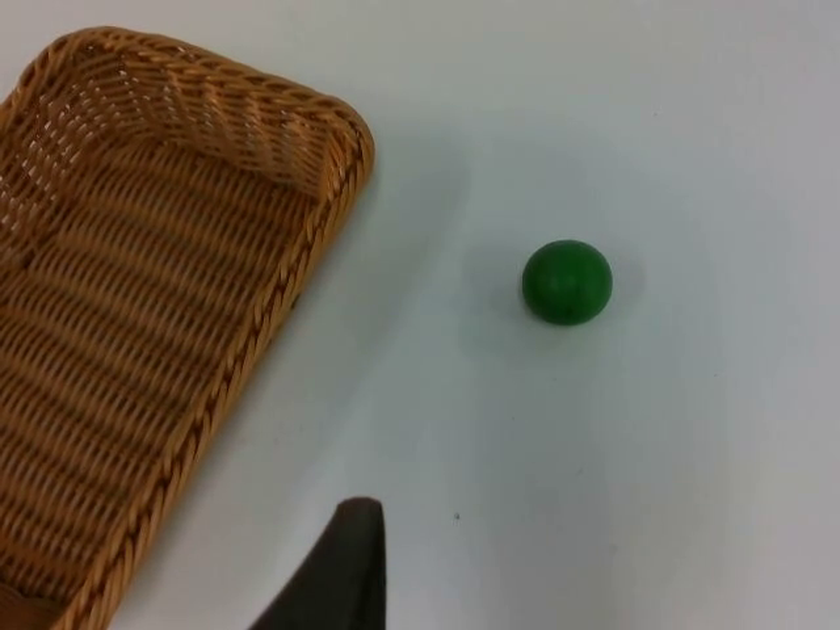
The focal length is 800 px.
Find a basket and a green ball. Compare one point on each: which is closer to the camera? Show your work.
Basket: at (179, 183), depth ≈ 44.2 cm
Green ball: at (567, 276), depth ≈ 38.3 cm
Comparison: 38.3 < 44.2
Closer to the camera: green ball
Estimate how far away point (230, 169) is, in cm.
44.4
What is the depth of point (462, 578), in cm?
36.4
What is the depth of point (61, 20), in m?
0.501
